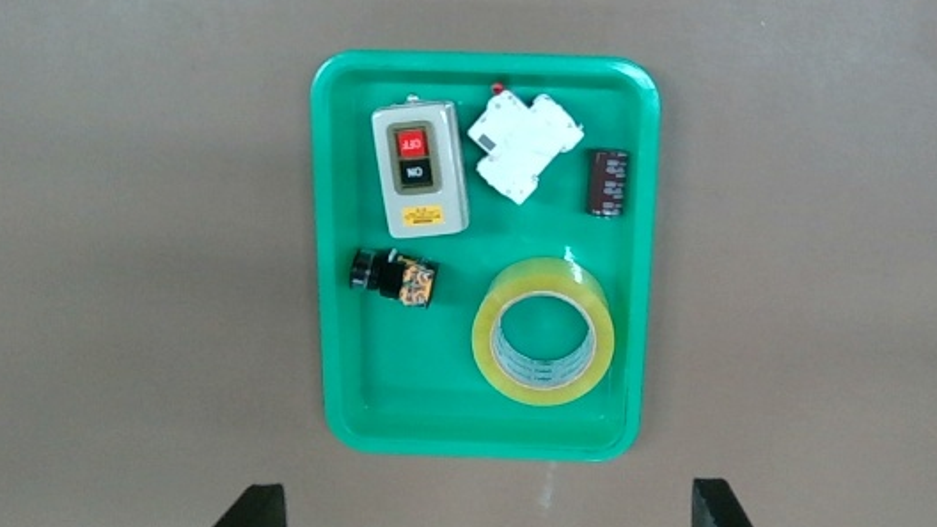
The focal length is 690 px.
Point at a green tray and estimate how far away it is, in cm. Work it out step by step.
Position in the image: (407, 387)
Edge pixels: (472, 456), (487, 53)
Size in pixels = √((487 − 472)² + (456 − 53)²) = 403 px
Real size ≈ 33.5 cm
Depth = focal length × real size ÷ size in pixels = 690 × 33.5 ÷ 403 = 57.4 cm
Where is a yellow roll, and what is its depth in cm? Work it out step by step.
Position in the image: (524, 378)
Edge pixels: (543, 258), (543, 405)
Size in pixels = 405 − 258 = 147 px
Real size ≈ 11.7 cm
Depth = focal length × real size ÷ size in pixels = 690 × 11.7 ÷ 147 = 54.9 cm
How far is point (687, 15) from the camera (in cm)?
52.1
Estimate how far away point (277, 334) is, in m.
0.595
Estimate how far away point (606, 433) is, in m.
0.585
